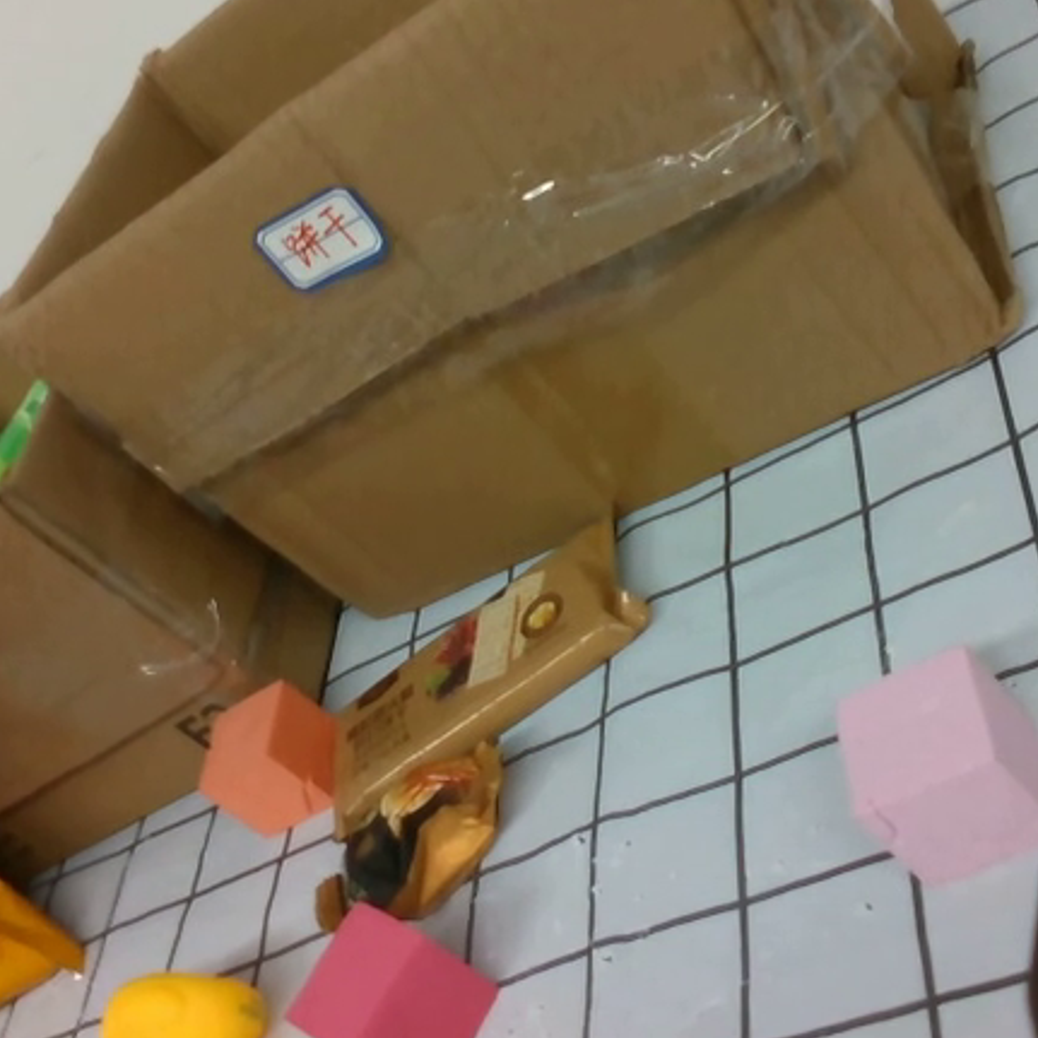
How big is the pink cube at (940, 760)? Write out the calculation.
True size ≈ 5.0 cm
Edge pixels: (904, 668), (983, 867)
Size in pixels = √((983 − 904)² + (867 − 668)²) = 214 px
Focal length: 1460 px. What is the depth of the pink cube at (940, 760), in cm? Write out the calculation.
Distance = focal length × true size ÷ size in pixels = 1460 × 5.0 ÷ 214 = 34.1 cm
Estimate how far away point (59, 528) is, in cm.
49.3
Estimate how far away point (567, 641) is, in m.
0.473
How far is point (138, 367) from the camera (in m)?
0.477
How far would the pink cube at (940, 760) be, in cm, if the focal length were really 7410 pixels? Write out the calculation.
Distance = focal length × true size ÷ size in pixels = 7410 × 5.0 ÷ 214 = 173.1 cm
